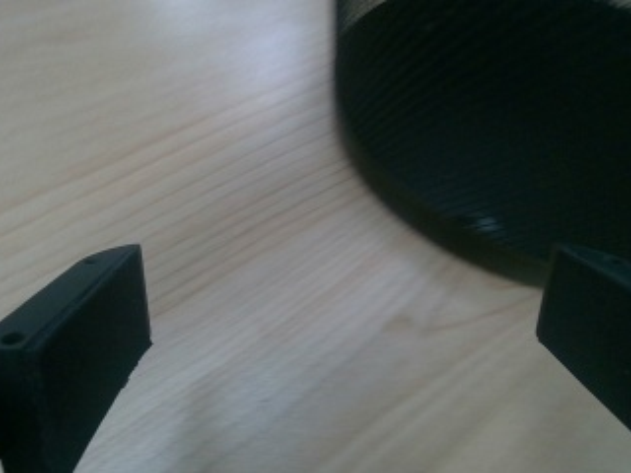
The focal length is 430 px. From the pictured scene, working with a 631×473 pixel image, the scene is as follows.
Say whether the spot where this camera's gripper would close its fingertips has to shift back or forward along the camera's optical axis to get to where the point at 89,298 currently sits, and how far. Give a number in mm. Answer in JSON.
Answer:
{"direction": "back", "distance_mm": 42}

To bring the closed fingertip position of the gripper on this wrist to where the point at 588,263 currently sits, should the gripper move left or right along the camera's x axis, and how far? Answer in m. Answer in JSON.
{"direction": "right", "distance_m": 0.048}

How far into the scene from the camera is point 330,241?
0.566 ft

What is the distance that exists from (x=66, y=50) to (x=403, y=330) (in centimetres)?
23.8

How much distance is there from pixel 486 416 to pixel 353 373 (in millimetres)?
44

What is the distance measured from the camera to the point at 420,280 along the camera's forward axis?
0.165 meters

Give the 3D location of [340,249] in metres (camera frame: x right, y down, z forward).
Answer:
(0.010, 0.005, 0.171)

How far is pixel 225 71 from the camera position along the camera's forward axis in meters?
0.233

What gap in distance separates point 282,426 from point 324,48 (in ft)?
0.682

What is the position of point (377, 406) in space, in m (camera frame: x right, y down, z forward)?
(0.020, 0.055, 0.137)

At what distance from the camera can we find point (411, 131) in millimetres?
198

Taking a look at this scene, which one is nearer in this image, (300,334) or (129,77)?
(300,334)

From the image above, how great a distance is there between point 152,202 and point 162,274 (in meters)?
0.036

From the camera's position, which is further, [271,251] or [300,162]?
[300,162]

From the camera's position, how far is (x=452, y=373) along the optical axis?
145 millimetres

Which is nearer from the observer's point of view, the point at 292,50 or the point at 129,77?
the point at 129,77

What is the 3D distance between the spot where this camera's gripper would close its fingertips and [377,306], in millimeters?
51

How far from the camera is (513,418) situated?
0.138 meters

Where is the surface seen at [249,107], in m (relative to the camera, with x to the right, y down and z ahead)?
(-0.034, -0.066, 0.217)

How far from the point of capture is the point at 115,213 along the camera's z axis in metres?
0.172

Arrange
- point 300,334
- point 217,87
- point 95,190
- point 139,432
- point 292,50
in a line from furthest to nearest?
point 292,50 > point 217,87 > point 95,190 > point 300,334 > point 139,432

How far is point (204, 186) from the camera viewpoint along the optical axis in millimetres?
184

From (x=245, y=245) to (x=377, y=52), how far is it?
11.2cm

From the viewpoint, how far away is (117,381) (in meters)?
0.080

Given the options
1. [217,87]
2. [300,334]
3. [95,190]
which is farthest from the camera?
[217,87]

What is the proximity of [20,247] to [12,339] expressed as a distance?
0.403ft

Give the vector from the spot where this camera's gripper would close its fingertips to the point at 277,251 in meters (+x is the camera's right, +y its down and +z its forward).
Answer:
(-0.020, -0.002, 0.055)
